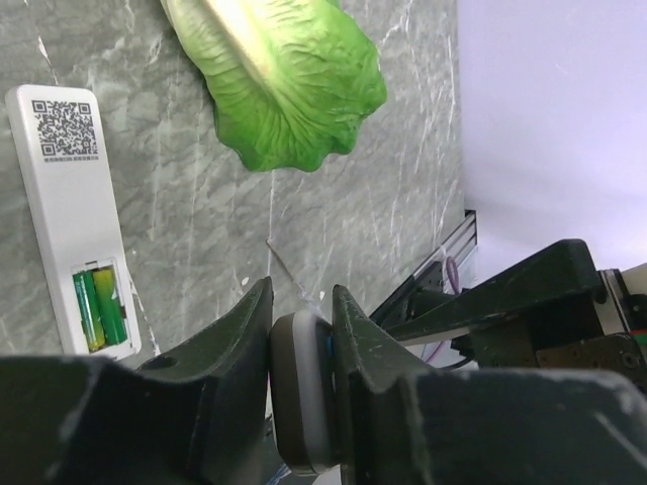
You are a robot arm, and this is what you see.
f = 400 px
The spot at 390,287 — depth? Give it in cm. That's 52.6 cm.
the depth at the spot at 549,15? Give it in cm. Looks like 57.3 cm.
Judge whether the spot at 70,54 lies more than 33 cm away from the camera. No
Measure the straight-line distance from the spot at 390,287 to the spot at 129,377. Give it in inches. Around 19.7 in.
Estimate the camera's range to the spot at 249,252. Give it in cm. About 32.2 cm from the camera.
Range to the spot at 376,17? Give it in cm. Approximately 43.1 cm.
